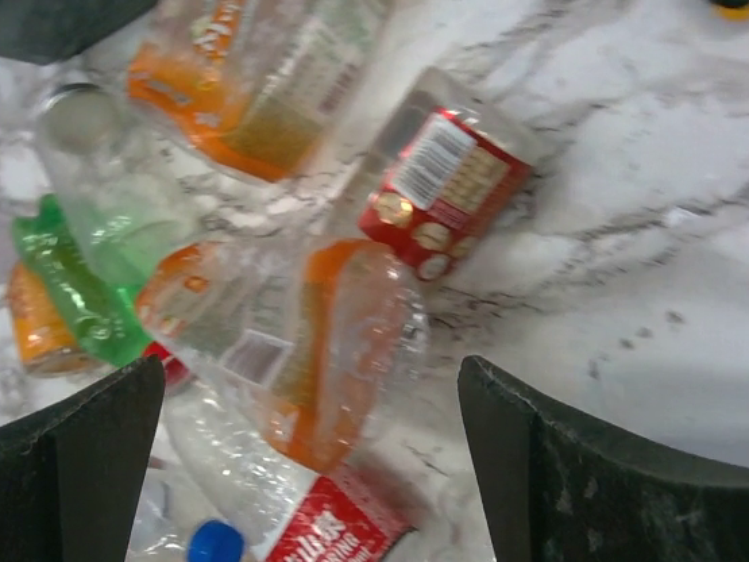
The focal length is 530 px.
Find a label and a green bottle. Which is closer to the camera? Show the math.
Label: pixel (440, 196), depth ≈ 19.6 cm
Green bottle: pixel (96, 311), depth ≈ 34.2 cm
Compare the depths: 19.6 < 34.2
Answer: label
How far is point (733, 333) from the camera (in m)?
0.18
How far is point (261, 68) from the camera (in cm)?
23.8
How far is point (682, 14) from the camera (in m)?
0.19
